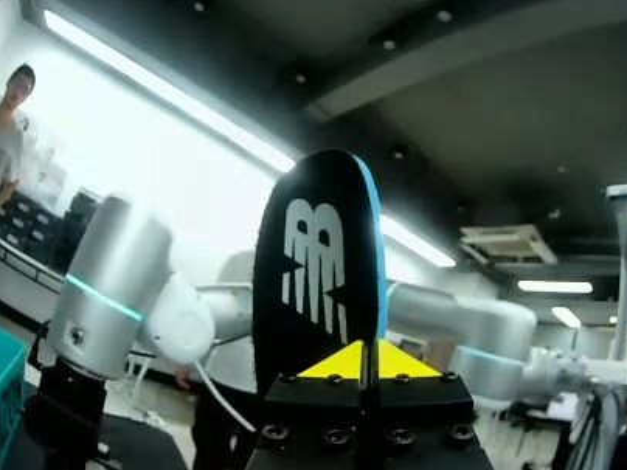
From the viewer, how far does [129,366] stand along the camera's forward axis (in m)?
2.53

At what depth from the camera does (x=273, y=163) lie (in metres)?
3.09

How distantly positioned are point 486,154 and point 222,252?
290.1 centimetres

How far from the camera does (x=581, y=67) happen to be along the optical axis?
60.34 inches

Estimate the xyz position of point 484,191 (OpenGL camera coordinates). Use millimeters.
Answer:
(2159, 544, -3725)

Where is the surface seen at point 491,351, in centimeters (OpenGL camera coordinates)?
(26.1, -18.3, -42.2)

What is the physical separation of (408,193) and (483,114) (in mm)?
1610

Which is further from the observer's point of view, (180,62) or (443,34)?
(180,62)

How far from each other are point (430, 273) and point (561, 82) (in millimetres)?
3447

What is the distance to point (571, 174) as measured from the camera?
2.61m

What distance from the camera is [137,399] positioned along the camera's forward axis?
85.72 inches

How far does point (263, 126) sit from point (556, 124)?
2.79 m

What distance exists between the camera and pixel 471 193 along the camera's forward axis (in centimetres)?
392.0

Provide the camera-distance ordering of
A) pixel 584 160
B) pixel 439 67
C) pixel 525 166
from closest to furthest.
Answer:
pixel 439 67 < pixel 584 160 < pixel 525 166

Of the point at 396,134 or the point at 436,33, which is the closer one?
the point at 436,33

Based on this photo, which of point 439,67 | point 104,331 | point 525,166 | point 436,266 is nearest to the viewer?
point 104,331

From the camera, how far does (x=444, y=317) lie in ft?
1.62

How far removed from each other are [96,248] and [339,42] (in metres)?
2.78

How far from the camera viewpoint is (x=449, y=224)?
431.7 centimetres

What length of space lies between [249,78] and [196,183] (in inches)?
46.25

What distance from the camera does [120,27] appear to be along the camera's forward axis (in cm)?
225.5

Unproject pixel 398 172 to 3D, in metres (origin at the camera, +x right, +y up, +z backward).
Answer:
(1.038, 0.770, -3.914)

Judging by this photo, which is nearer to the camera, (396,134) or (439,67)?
(439,67)
